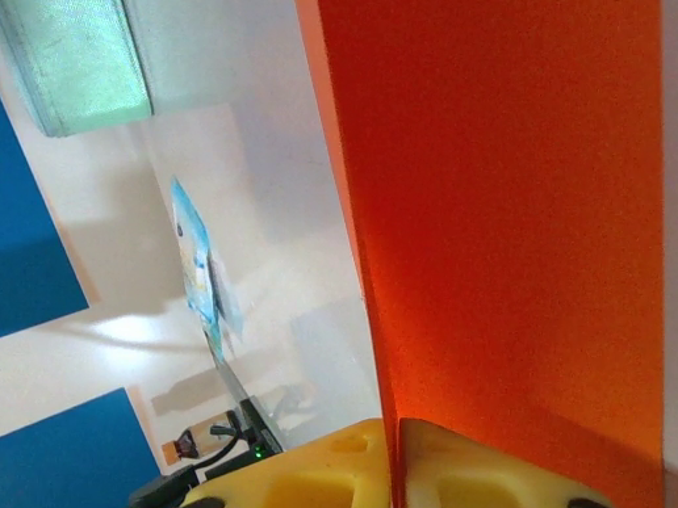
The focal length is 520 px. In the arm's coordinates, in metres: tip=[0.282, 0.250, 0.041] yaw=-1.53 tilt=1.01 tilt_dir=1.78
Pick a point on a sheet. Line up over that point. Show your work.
Sheet: at (510, 206)
Where the gripper would land: (508, 381)
Error right in the image ≈ -0.008 m
Error up in the image ≈ 0.036 m
Image right, in the arm's axes = (cos(yaw), sin(yaw)) = (cos(-1.53), sin(-1.53)) = (0.041, -0.999)
Image up, in the arm's axes = (-sin(yaw), cos(yaw)) = (0.999, 0.041)
Move = error right * image right + error up * image up = -0.008 * (0.041, -0.999) + 0.036 * (0.999, 0.041) = (0.036, 0.009) m
New position = tip + move = (0.282, 0.250) + (0.036, 0.009) = (0.318, 0.259) m
Distance to move = sqrt(0.036^2 + 0.009^2) = 0.037 m
Lined up already (within 0.02 m)? 0.037 >= 0.02, so no
